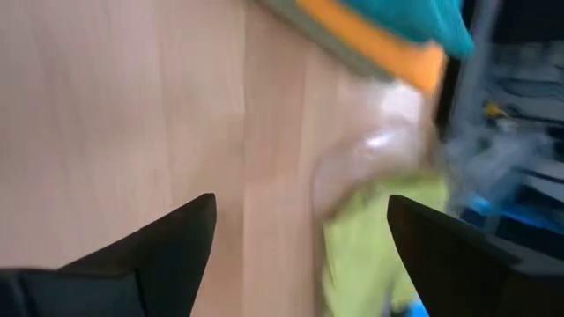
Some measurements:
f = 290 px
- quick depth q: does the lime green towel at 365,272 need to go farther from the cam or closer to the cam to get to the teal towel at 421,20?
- closer
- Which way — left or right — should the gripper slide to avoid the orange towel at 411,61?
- left
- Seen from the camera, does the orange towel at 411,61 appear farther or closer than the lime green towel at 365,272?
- closer
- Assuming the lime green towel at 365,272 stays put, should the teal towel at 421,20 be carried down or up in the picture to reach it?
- down
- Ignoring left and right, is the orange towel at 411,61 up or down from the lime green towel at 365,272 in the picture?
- up
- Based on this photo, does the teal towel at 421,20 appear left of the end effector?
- no
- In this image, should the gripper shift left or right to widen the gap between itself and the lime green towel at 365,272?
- left
